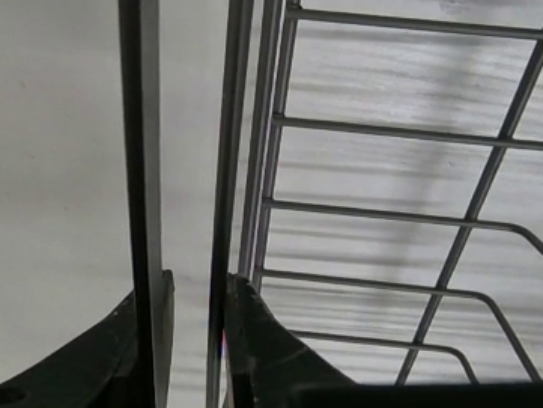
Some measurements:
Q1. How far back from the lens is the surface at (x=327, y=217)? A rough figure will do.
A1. 211 mm

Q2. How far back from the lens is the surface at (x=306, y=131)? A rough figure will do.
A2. 188 mm

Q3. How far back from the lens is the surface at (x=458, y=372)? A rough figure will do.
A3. 271 mm

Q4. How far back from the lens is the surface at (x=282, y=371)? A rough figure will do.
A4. 83 mm

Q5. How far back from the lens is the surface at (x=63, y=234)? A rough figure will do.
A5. 218 mm

